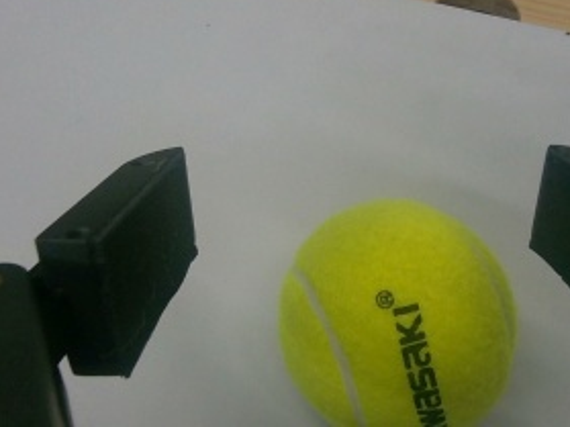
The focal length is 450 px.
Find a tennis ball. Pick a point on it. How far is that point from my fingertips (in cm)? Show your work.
Where the fingertips would meet: pixel (367, 207), depth ≈ 11.2 cm
Tennis ball: pixel (397, 319), depth ≈ 10.0 cm
Ahead = object depth - fingertip depth = 10.0 - 11.2 = -1.2 cm
Right of the fingertips ≈ 0.6 cm
Down from the fingertips ≈ 2.4 cm
Distance = √(ahead² + right² + down²) = √((-1.2)² + 0.6² + 2.4²) = 2.7 cm
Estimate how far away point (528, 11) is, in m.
0.247
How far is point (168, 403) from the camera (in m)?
0.161
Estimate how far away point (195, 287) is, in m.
0.180
